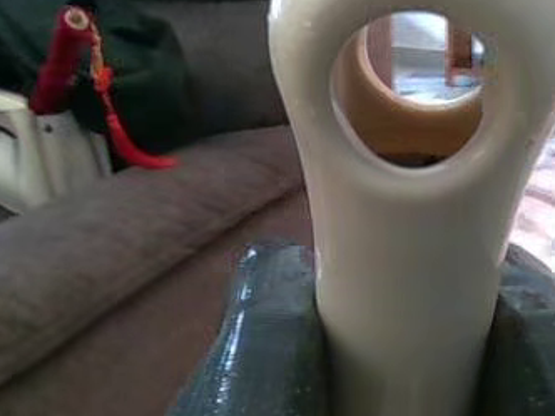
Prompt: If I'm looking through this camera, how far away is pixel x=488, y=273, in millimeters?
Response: approximately 69 mm

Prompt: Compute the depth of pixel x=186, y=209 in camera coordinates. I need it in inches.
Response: approximately 33.1 in

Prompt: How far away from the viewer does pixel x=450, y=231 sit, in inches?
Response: approximately 2.5 in

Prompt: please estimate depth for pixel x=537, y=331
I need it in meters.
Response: approximately 0.071 m

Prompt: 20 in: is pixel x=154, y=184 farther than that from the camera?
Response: yes

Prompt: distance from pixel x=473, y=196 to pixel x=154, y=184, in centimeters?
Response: approximately 81.4 cm

